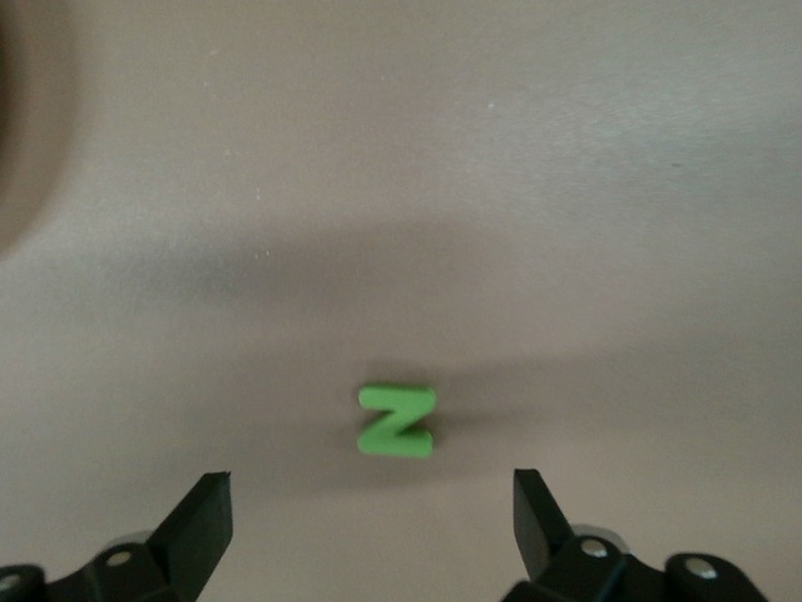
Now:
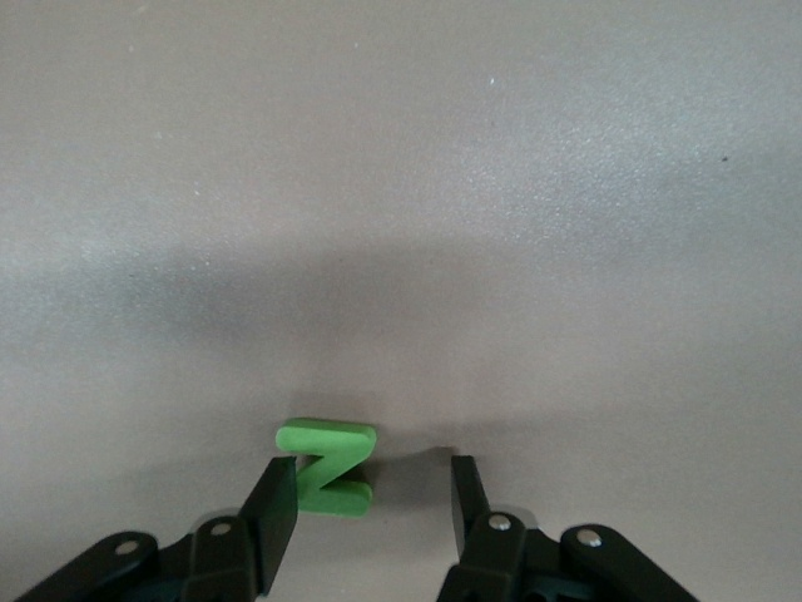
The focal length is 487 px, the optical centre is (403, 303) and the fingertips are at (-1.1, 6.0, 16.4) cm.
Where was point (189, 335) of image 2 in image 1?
[256, 309]
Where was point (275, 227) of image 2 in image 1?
[321, 223]
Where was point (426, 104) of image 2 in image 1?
[438, 125]
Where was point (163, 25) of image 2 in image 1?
[230, 65]
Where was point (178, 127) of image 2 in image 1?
[243, 145]
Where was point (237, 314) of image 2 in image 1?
[292, 292]
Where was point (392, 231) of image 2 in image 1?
[413, 225]
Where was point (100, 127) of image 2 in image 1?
[182, 146]
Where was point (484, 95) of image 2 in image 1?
[485, 116]
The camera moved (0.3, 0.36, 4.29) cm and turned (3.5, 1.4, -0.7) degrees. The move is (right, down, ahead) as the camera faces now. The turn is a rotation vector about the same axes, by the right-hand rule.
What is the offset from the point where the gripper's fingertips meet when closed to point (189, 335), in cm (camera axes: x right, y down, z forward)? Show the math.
In image 1: (256, 309)
Lens distortion: small
Without the rotation = (256, 309) rotated by (-3.5, -1.4, 0.7) degrees = (242, 337)
Parallax in x = 242 - 189 = 53 px
Pixels from centre = 242 - 403 = -161 px
Depth = (focal length · move right - pixels from centre · move ahead) / parallax = (487 · 0.3 - (-161) · 4.29) / 53 = (146.1 - (-690.69)) / 53 = 836.79 / 53 = 15.8 cm
Right of the camera = (x - centre x) · depth / focal length = (189 - 403) · 15.8 / 487 = -6.9 cm
Down from the camera = (y - centre y) · depth / focal length = (335 - 303) · 15.8 / 487 = 1.0 cm
From the fingertips = (right, down, depth) - fingertips = (-6.9, 1.0, 15.8) - (-1.1, 6.0, 16.4) = (-5.8, -5.0, -0.6) cm
If I closed now, would that point be between the fingertips? no
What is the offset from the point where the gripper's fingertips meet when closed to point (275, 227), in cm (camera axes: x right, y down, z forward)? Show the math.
In image 1: (321, 223)
Lens distortion: small
Without the rotation = (321, 223) rotated by (-3.5, -1.4, 0.7) degrees = (310, 252)
Parallax in x = 310 - 275 = 35 px
Pixels from centre = 310 - 403 = -93 px
Depth = (focal length · move right - pixels from centre · move ahead) / parallax = (487 · 0.3 - (-93) · 4.29) / 35 = (146.1 - (-398.97)) / 35 = 545.07 / 35 = 15.6 cm
Right of the camera = (x - centre x) · depth / focal length = (275 - 403) · 15.6 / 487 = -4.1 cm
Down from the camera = (y - centre y) · depth / focal length = (227 - 303) · 15.6 / 487 = -2.4 cm
From the fingertips = (right, down, depth) - fingertips = (-4.1, -2.4, 15.6) - (-1.1, 6.0, 16.4) = (-3.0, -8.4, -0.8) cm
If I closed now, would that point be between the fingertips? no
